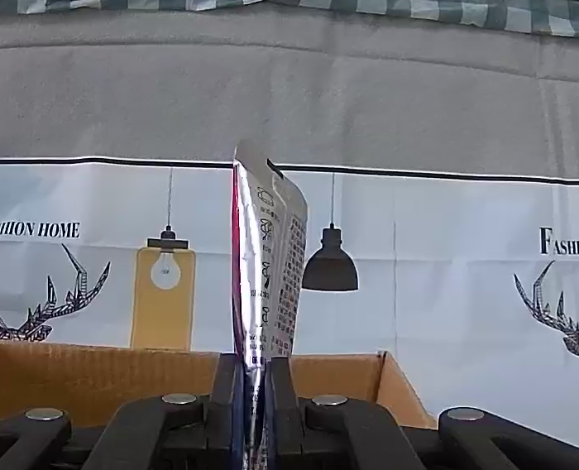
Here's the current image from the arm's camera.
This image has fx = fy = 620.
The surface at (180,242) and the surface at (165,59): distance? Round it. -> 19 centimetres
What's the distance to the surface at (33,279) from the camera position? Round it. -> 60 centimetres
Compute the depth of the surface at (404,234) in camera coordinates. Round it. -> 64 centimetres
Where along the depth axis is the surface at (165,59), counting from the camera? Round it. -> 62 centimetres
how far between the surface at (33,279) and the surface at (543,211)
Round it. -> 56 centimetres
